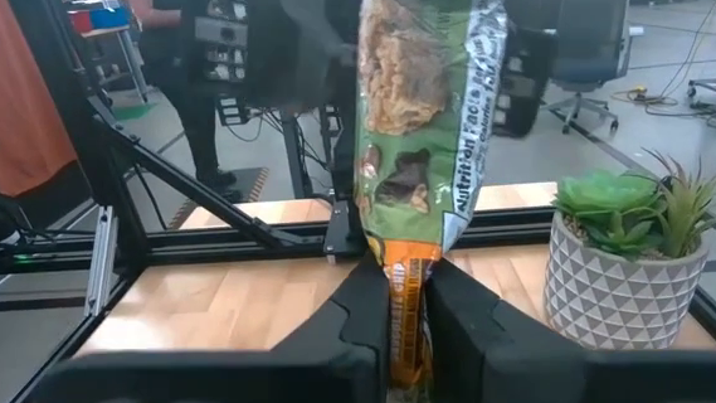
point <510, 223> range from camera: 59.8 cm
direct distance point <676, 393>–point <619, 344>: 42.3 cm
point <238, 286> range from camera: 56.0 cm
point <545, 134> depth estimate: 311.4 cm
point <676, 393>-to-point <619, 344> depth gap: 34.0 cm
